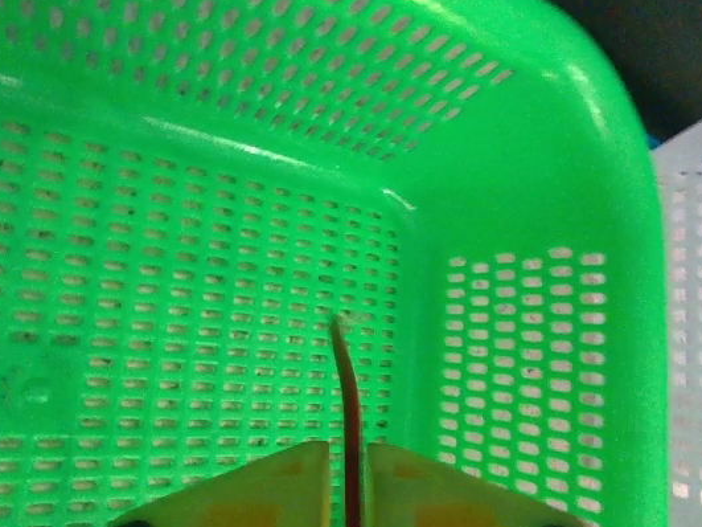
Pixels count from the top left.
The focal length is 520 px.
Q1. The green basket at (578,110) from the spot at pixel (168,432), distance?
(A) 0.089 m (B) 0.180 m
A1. B

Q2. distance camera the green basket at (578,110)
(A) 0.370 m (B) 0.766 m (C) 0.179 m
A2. C

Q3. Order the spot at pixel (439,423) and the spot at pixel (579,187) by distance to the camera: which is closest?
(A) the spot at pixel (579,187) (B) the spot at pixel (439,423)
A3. A

